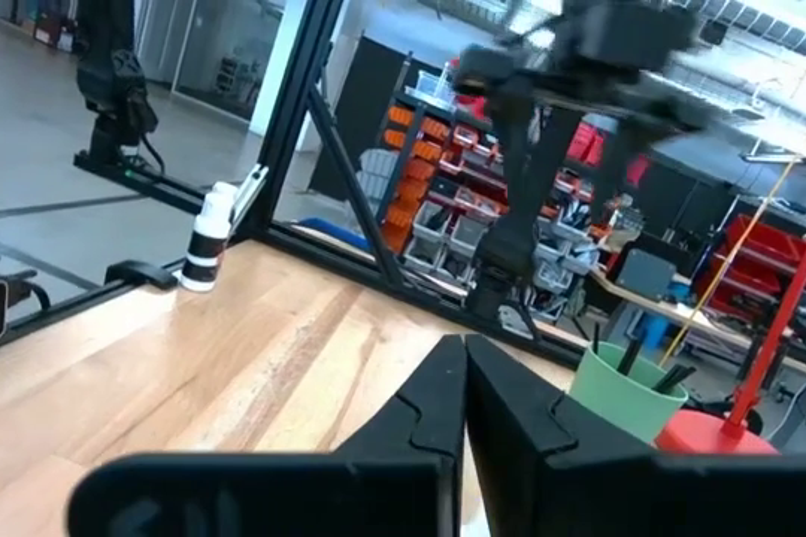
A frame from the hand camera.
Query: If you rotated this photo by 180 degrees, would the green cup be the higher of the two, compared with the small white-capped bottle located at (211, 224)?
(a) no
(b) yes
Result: b
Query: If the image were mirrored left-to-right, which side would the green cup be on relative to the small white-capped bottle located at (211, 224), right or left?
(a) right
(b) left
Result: b
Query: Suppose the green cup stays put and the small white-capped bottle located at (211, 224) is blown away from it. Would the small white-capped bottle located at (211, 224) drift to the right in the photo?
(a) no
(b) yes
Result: a
